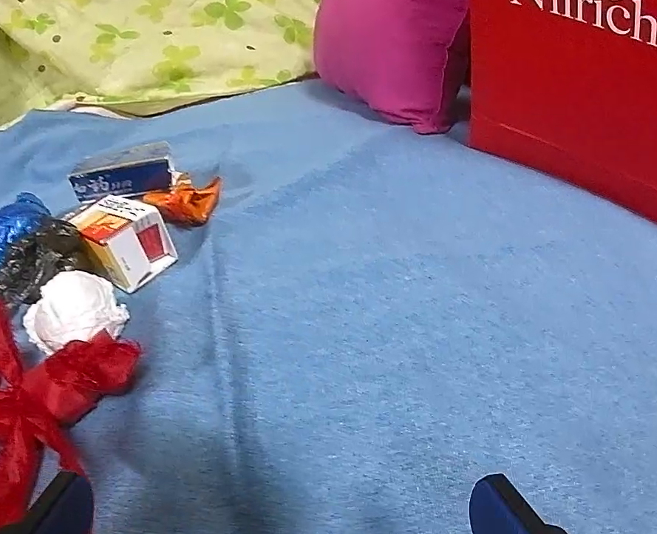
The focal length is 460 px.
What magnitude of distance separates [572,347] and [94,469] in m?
0.264

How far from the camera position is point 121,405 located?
22.0 centimetres

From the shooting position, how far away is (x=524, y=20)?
0.307 m

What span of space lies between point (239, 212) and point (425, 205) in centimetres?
14.5

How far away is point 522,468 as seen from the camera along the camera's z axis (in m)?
0.178

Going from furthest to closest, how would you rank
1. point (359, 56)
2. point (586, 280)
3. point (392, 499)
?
point (359, 56), point (586, 280), point (392, 499)

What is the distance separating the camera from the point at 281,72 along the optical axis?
0.847 meters

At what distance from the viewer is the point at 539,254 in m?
0.292

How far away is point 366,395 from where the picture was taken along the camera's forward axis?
214 mm

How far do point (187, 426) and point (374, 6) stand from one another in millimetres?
482

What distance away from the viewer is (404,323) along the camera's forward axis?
0.250 meters

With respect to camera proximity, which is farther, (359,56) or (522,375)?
(359,56)

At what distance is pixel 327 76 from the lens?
0.651 meters

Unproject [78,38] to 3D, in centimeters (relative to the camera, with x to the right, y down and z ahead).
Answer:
(-50.1, -51.1, 77.4)

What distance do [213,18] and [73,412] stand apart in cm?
90.3

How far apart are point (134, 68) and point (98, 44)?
11.2 cm

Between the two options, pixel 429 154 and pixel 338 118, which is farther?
pixel 338 118

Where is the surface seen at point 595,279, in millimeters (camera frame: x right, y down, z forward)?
(180, 1, 269)

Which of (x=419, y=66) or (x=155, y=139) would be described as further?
(x=155, y=139)

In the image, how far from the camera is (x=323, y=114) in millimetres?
567

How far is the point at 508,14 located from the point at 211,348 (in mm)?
345

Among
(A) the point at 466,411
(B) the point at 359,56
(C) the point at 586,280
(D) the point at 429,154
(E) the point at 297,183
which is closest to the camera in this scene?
(A) the point at 466,411

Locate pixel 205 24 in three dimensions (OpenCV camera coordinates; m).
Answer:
(-0.242, -0.533, 0.855)
